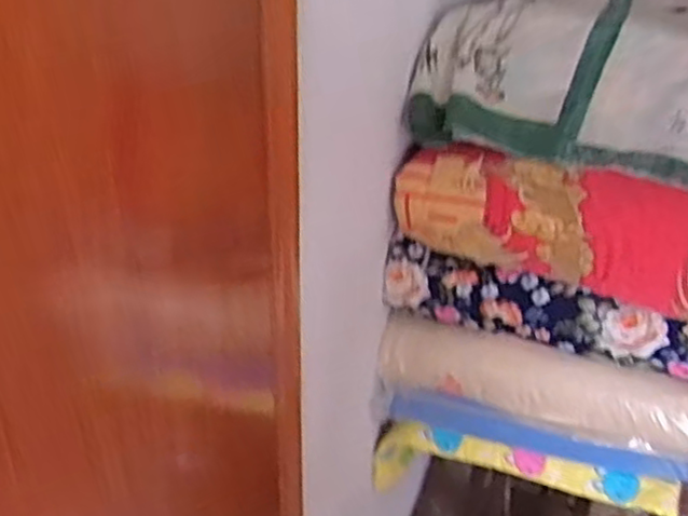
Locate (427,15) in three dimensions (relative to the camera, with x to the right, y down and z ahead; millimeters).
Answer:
(113, -315, 1035)

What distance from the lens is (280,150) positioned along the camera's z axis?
0.593m

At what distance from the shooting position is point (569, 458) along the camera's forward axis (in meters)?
1.093

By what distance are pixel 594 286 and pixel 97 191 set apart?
68.4 cm

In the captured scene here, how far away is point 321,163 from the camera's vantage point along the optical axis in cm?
105.2

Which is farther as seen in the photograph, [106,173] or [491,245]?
[491,245]

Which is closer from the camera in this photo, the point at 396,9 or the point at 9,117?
the point at 9,117

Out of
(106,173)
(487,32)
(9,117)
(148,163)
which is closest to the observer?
(9,117)

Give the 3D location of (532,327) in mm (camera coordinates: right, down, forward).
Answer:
(254, 94, 1000)

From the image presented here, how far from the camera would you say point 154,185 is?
16.77 inches

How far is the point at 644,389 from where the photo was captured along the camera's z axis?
970 mm

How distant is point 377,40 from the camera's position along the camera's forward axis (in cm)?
98.4

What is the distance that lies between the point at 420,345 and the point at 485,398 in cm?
12.4

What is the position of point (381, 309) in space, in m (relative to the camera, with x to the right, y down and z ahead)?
(0.056, 0.076, 1.095)

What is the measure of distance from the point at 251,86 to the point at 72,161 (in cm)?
20.3

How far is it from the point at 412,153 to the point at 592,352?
352 mm

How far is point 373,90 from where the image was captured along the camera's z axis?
98.8cm

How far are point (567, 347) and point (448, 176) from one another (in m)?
0.275

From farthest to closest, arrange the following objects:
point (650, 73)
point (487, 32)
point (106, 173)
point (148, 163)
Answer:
point (487, 32) → point (650, 73) → point (148, 163) → point (106, 173)

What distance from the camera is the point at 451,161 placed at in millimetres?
987

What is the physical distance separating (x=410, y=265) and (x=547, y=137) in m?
0.245

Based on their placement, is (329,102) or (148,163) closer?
(148,163)

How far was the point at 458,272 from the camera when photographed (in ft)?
3.347
